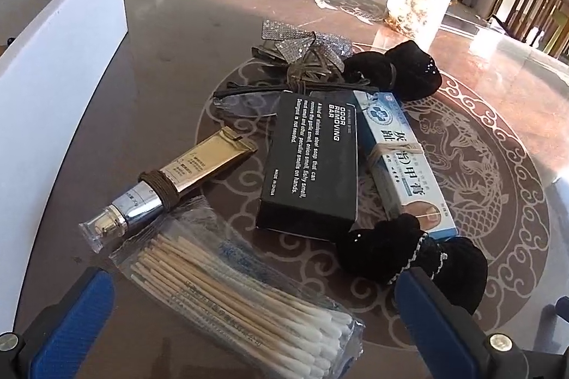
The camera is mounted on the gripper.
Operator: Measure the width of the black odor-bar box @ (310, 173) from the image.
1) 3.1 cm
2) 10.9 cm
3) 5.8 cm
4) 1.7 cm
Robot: 3) 5.8 cm
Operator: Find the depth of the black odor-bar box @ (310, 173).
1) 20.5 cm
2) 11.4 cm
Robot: 1) 20.5 cm
